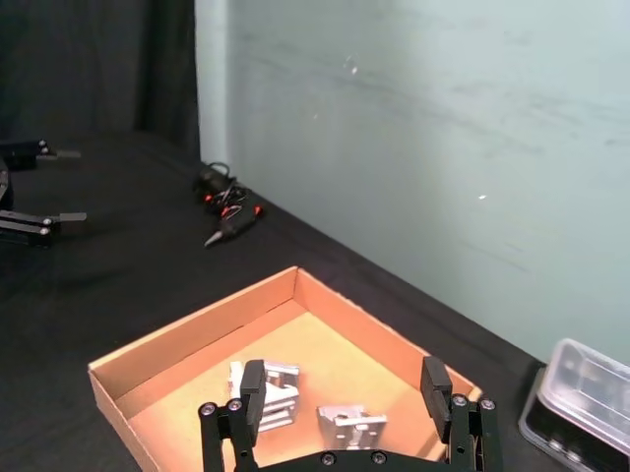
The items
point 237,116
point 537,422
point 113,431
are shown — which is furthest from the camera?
point 237,116

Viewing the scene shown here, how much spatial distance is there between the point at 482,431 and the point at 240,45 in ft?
3.317

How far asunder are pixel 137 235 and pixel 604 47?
62.4cm

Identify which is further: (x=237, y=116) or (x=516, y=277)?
(x=237, y=116)

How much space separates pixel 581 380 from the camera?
0.301 meters

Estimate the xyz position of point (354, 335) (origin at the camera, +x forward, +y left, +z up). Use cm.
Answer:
(35.9, -3.8, -9.2)

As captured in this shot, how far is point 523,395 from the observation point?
1.128ft

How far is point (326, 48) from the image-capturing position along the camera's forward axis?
0.778 meters

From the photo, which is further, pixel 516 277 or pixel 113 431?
pixel 516 277

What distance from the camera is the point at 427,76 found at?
2.130ft

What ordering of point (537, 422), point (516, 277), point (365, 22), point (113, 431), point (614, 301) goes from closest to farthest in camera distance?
point (113, 431)
point (537, 422)
point (614, 301)
point (516, 277)
point (365, 22)

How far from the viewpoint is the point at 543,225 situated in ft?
1.927

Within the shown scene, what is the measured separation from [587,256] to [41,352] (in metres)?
0.666

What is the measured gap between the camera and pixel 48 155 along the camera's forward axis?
33.6 centimetres

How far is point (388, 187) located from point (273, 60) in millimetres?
411

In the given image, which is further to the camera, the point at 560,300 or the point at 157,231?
the point at 560,300

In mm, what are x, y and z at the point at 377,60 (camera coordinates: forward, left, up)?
(705, -116, 323)

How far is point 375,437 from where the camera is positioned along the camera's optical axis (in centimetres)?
25.6

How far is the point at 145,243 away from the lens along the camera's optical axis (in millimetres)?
452

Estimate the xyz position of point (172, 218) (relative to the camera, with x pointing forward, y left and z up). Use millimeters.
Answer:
(506, 185, 24)

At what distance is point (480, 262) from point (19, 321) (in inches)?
25.36

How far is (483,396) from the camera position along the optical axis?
0.335m

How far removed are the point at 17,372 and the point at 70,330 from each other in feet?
0.155
